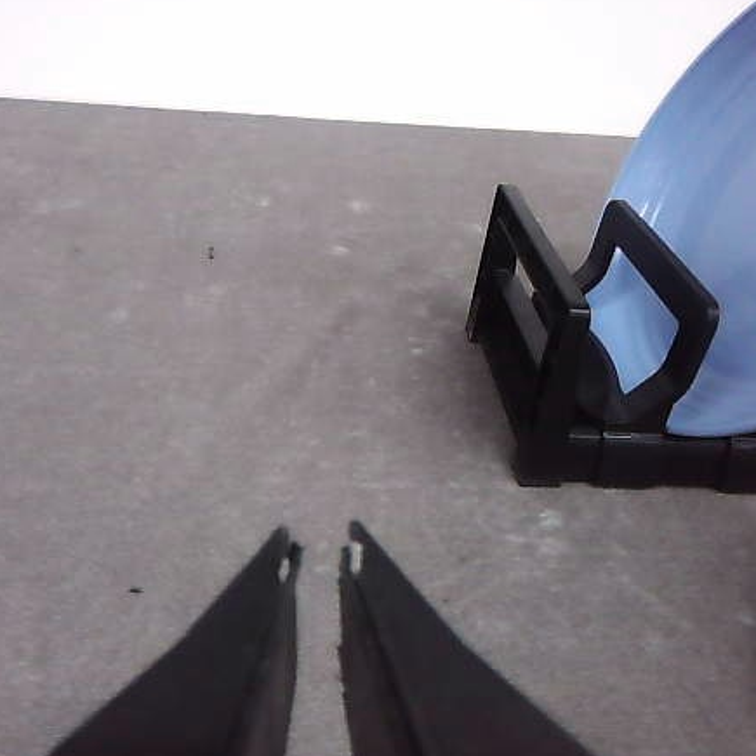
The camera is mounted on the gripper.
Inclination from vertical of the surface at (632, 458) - 1°
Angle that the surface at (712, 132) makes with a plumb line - 18°
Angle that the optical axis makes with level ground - 34°
